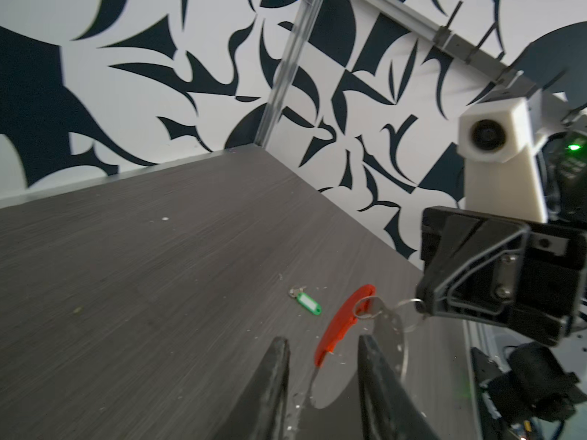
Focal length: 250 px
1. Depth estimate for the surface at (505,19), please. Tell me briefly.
The surface at (505,19) sits 17.1in from the camera.
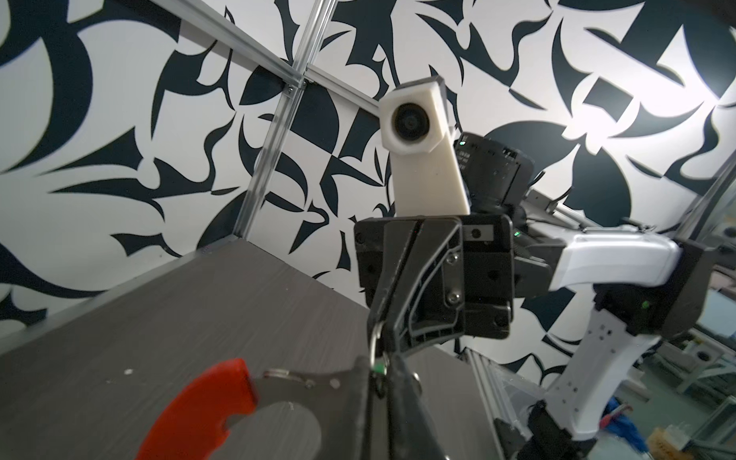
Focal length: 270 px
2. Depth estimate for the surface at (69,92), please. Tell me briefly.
The surface at (69,92) sits 11.5in from the camera.
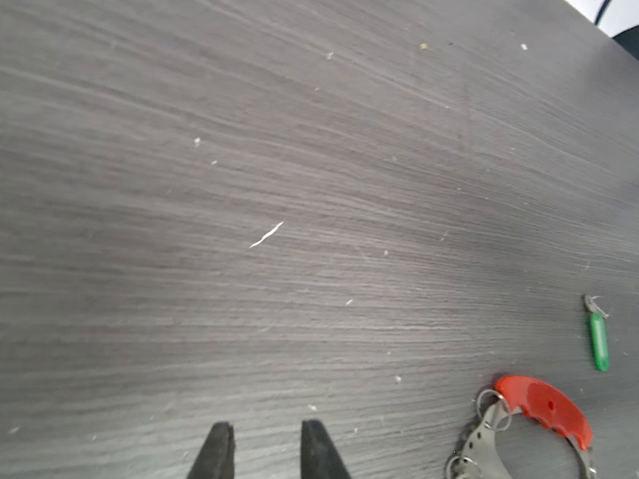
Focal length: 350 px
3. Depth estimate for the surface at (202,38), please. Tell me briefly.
The surface at (202,38) sits 7.0in from the camera.
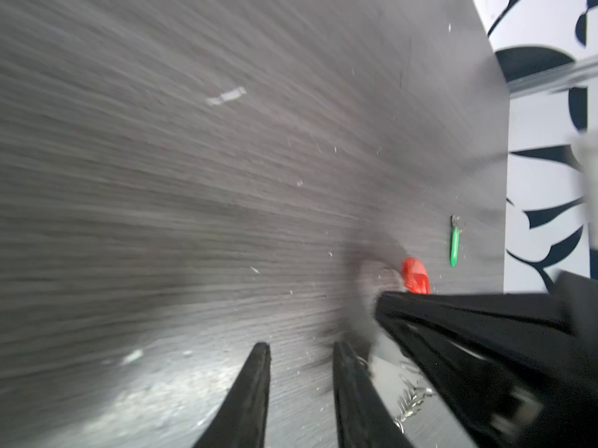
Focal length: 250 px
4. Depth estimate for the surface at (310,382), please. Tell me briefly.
The surface at (310,382) sits 6.6in from the camera.
